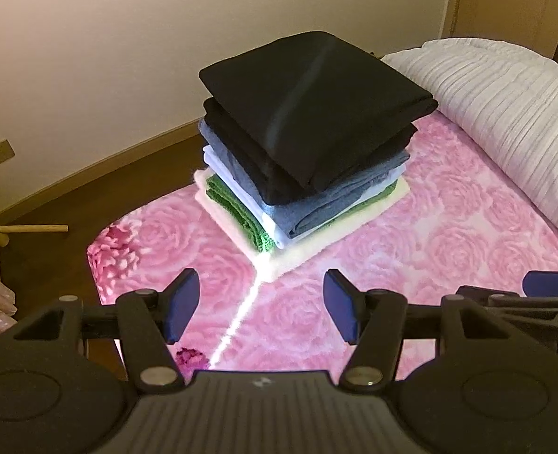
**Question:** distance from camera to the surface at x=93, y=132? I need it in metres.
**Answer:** 1.158 metres

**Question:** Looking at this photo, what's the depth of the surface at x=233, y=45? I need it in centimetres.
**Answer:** 121.2 centimetres

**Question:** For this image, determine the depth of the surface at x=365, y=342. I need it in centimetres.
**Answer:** 7.7 centimetres

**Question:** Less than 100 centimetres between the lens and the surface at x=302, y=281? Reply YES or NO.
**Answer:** YES

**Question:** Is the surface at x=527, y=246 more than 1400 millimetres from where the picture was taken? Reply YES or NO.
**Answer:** NO

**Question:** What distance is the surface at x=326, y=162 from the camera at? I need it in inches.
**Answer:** 16.1 inches

